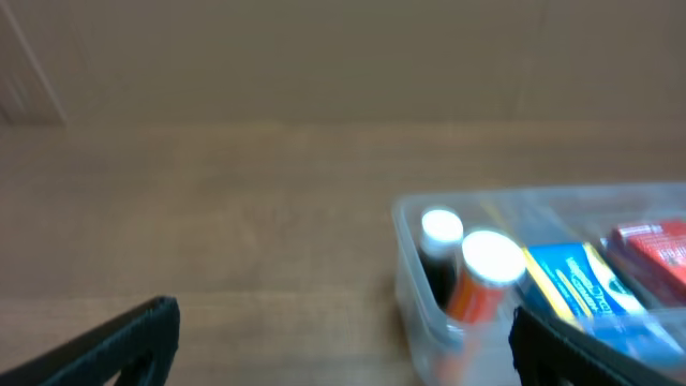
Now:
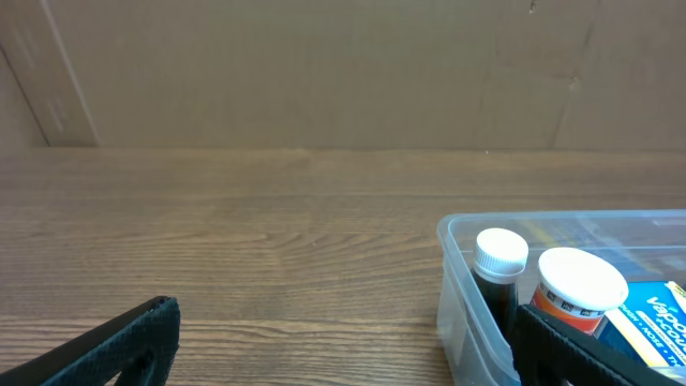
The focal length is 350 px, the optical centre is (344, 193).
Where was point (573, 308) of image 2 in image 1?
[484, 282]
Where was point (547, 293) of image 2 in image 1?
[467, 271]
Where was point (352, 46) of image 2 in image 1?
[318, 19]
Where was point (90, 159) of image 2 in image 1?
[59, 139]
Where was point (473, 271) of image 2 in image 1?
[418, 247]
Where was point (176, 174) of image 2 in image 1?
[150, 152]
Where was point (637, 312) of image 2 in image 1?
[555, 270]
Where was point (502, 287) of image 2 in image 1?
[443, 260]
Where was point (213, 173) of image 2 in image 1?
[187, 150]
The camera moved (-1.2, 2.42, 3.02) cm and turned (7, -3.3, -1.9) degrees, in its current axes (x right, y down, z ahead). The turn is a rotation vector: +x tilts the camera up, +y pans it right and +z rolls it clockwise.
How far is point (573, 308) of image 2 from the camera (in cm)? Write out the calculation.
Match in image 1: (484, 282)
Lens distortion: small
Without the rotation = (484, 282) rotated by (-7, 3.3, 1.9) degrees = (510, 338)
Shift in x = 510 − 573 = -63 px
Pixels from centre = 510 − 344 = 166 px
Depth = (focal length × move right − pixels from centre × move ahead) / shift = (350 × (-1.2) − 166 × 3.02) / (-63) = (-420 − 501.32) / (-63) = -921.32 / (-63) = 14.6 cm
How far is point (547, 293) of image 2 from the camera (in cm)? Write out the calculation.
Match in image 1: (467, 271)
Lens distortion: small
Without the rotation = (467, 271) rotated by (-7, 3.3, 1.9) degrees = (492, 324)
Shift in x = 492 − 547 = -55 px
Pixels from centre = 492 − 344 = 148 px
Depth = (focal length × move right − pixels from centre × move ahead) / shift = (350 × (-1.2) − 148 × 3.02) / (-55) = (-420 − 446.96) / (-55) = -866.96 / (-55) = 15.8 cm
